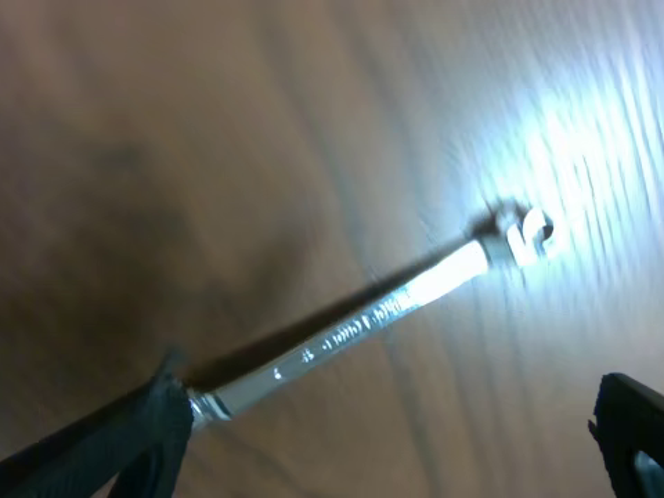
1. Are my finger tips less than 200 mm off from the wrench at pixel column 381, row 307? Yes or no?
Yes.
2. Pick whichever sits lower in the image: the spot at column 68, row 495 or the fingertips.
The spot at column 68, row 495.
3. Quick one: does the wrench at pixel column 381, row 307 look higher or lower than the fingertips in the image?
Higher.
